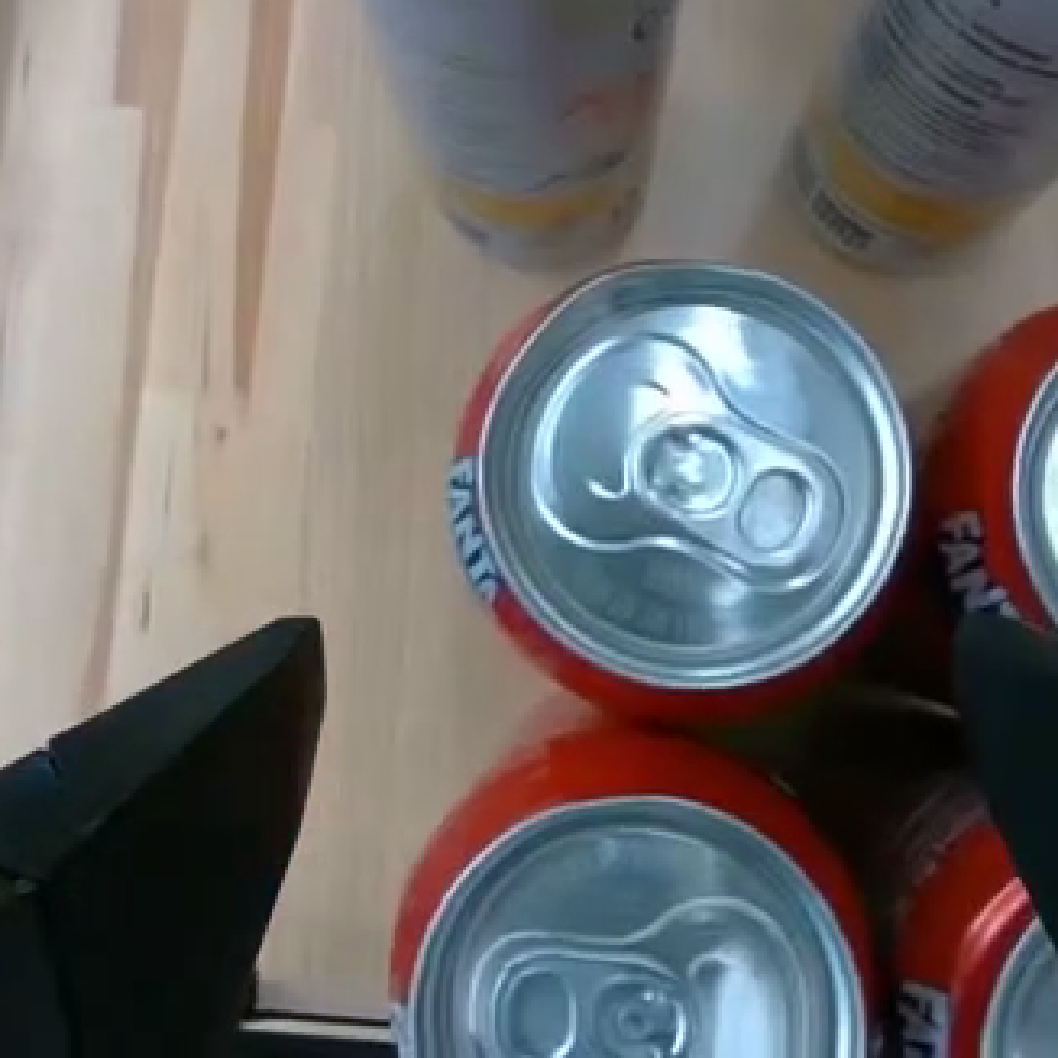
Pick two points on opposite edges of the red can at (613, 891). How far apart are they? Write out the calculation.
Physical span ≈ 5.6 cm
Endpoints: (406, 891), (855, 891)
Span in pixels = 855 − 406 = 449 px
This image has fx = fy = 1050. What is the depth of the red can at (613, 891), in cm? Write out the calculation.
Distance from the camera = focal length × physical span / span in pixels = 1050 × 5.6 / 449 = 13.1 cm
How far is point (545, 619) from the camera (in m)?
0.128
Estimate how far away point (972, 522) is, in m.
0.136
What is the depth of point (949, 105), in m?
0.180
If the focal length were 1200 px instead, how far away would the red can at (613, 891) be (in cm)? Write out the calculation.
Distance from the camera = focal length × physical span / span in pixels = 1200 × 5.6 / 449 = 15.0 cm
